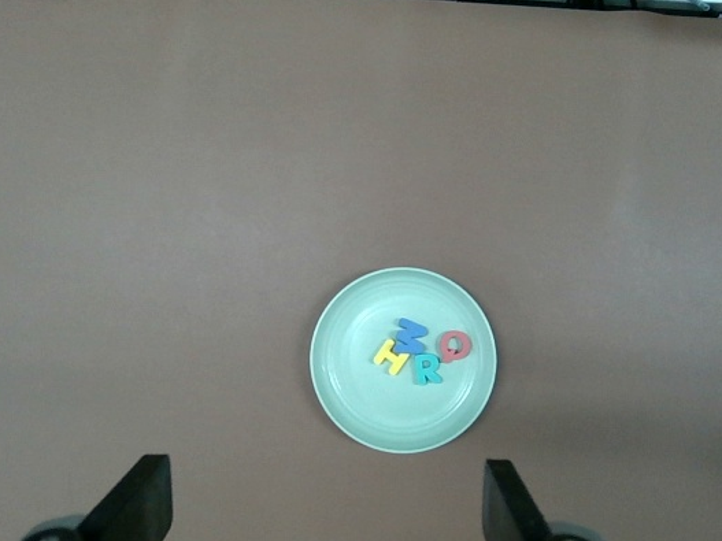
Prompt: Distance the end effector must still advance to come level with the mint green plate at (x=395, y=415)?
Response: about 16.4 in

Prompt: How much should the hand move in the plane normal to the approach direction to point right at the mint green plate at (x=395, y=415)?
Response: right by 1.8 in, down by 4.7 in

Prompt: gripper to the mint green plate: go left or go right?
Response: right

